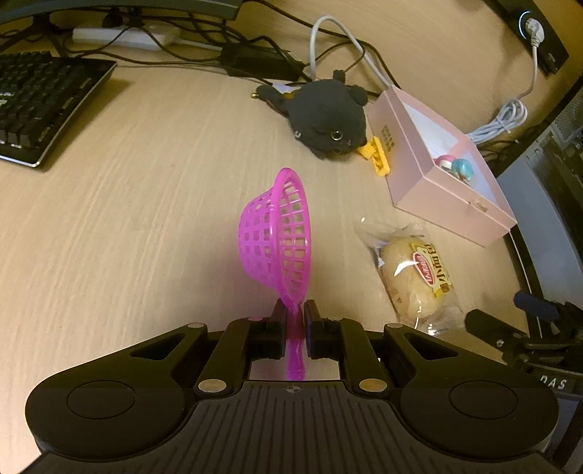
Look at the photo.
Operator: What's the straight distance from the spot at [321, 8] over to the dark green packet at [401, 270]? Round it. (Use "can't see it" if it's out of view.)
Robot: can't see it
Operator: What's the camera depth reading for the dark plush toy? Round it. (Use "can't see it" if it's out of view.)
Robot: Roughly 23 cm from the viewpoint.
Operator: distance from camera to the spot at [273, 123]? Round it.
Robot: It's 27 cm away.
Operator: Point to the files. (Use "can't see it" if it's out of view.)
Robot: can't see it
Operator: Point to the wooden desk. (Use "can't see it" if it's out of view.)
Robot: [120, 226]
